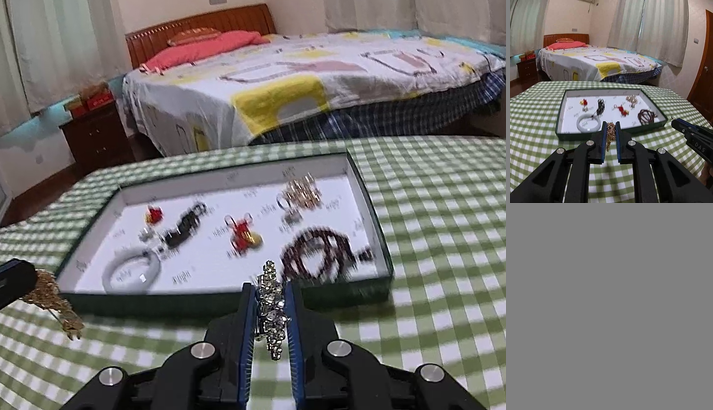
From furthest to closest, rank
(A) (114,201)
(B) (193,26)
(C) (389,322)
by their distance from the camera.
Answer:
(B) (193,26) → (A) (114,201) → (C) (389,322)

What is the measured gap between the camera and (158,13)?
6.995ft

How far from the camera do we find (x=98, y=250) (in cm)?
35.2

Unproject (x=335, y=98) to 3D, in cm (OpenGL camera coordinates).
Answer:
(18.5, 24.6, -63.9)

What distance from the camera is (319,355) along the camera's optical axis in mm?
76

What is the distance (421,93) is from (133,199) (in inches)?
33.02

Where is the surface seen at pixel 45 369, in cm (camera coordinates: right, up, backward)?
(-20.4, -15.4, -20.6)

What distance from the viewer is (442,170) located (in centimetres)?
34.8

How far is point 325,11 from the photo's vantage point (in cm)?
188.0

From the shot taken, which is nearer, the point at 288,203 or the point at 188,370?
the point at 188,370

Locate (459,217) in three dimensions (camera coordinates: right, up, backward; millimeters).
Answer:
(216, -11, -263)

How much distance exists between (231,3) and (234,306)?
9.678 ft

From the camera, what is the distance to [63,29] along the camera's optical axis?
172.4cm

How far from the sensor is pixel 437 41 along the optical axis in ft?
3.828

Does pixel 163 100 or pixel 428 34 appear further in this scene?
pixel 428 34

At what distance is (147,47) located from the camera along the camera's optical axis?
2.158m

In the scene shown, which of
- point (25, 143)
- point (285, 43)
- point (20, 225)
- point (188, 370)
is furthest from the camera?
point (25, 143)

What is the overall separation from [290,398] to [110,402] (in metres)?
0.146

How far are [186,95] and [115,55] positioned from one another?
1.793m

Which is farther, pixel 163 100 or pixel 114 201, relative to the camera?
pixel 163 100

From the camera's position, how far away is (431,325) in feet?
0.589

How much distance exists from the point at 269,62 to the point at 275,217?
78.5 cm

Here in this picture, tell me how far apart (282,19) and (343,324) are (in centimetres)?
289.6
